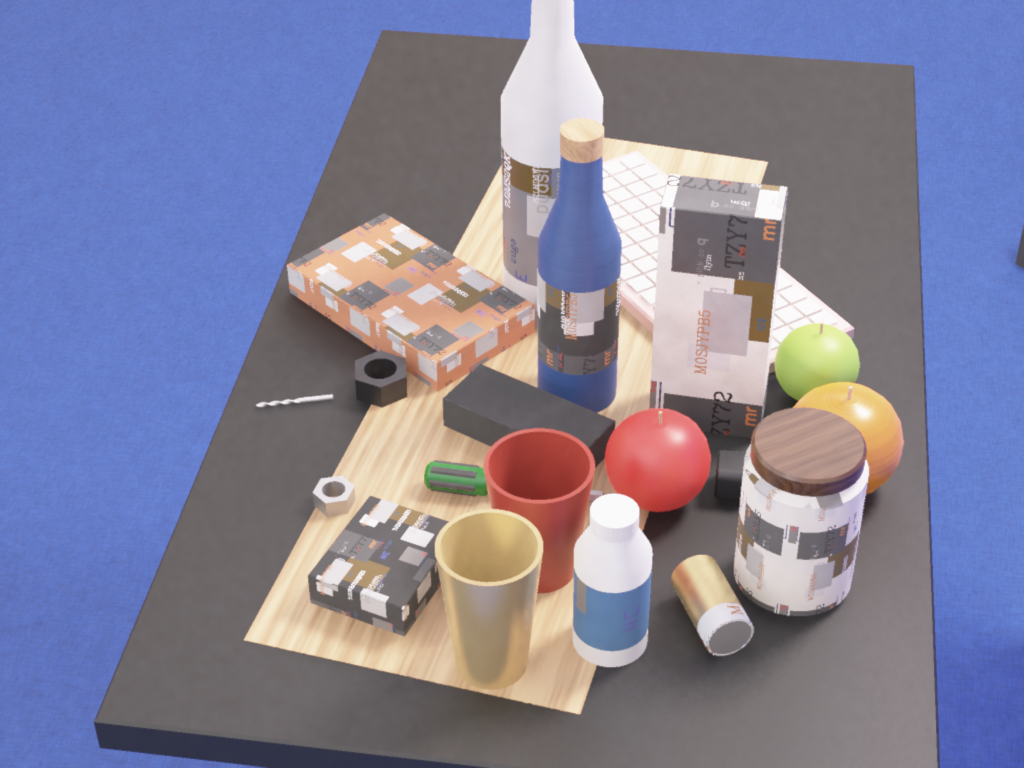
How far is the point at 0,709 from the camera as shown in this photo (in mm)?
2181

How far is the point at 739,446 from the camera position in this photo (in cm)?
134.0

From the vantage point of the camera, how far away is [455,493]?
1298 mm

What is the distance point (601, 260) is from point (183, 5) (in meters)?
2.438

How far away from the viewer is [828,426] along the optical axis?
116.9 cm

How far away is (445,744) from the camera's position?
3.707 feet

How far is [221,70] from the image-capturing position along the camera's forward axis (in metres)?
3.336

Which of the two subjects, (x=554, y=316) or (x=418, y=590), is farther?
(x=554, y=316)

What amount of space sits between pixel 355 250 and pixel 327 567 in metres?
0.357

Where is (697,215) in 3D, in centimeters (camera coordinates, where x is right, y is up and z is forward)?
(12.5, 11.3, 123.2)

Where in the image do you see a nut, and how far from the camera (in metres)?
(380, 379), 1.370 metres

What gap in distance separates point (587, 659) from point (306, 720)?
18.4 centimetres

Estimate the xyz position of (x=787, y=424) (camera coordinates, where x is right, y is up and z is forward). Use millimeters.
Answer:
(176, -26, 1171)

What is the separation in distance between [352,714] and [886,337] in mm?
546

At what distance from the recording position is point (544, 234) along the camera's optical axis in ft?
4.234

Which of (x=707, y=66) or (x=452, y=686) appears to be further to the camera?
(x=707, y=66)

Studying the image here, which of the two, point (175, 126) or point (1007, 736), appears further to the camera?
point (175, 126)

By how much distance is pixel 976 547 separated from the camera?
237.8 cm
